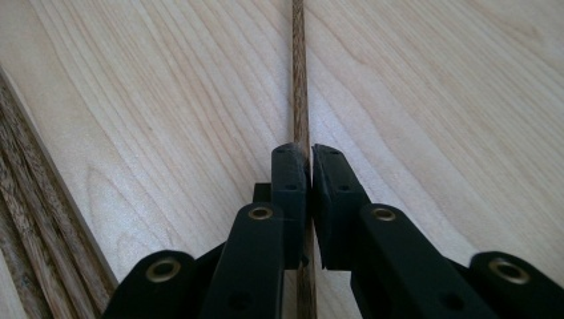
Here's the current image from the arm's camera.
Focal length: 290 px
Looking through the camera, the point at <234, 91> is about 5.2 inches away.
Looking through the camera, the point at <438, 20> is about 6.0 inches away.
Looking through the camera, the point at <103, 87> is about 5.0 inches away.
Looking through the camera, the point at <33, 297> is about 3.9 inches away.
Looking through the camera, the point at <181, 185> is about 4.6 inches away.
